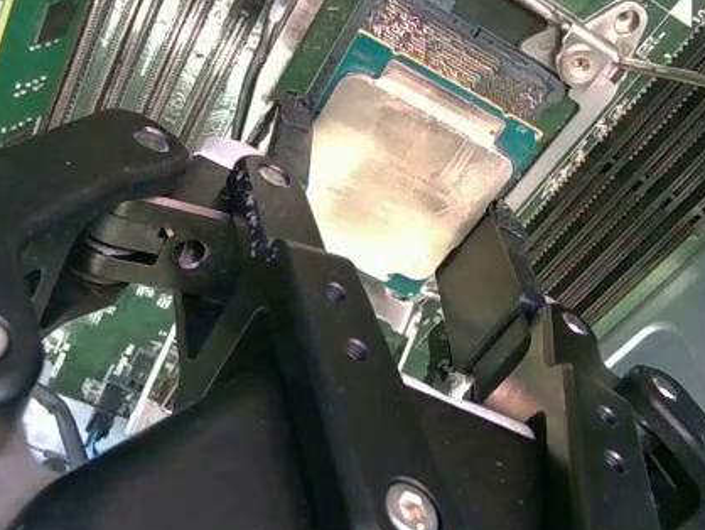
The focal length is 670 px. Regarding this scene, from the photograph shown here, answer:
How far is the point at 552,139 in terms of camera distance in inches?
6.46

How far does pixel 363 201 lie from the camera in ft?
0.48

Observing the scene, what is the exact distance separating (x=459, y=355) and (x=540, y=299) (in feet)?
0.07

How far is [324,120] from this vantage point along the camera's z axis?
0.13 m

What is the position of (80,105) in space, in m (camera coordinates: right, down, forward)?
(-0.065, -0.038, 0.158)

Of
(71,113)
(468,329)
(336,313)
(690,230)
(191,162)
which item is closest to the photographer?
(336,313)

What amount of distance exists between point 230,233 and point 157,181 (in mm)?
14

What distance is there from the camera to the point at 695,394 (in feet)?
0.57

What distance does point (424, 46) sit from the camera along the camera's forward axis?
148 millimetres

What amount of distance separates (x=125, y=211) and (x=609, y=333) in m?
0.15

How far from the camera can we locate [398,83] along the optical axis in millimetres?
133

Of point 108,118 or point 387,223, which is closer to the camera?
point 108,118

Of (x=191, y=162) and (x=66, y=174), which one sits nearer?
(x=66, y=174)

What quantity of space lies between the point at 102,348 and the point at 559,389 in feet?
0.52

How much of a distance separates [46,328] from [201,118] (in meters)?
0.08

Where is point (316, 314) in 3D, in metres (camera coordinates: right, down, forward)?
(-0.004, 0.006, 0.080)

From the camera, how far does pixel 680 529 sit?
0.10m

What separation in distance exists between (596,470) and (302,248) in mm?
46

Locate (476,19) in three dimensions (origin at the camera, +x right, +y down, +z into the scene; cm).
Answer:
(2.8, -5.5, 14.8)

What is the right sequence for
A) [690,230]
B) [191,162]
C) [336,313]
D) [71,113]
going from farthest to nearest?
[690,230], [71,113], [191,162], [336,313]

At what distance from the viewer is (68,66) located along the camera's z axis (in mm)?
150

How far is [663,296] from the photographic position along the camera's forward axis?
19.2 centimetres

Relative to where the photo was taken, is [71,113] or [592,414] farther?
[71,113]
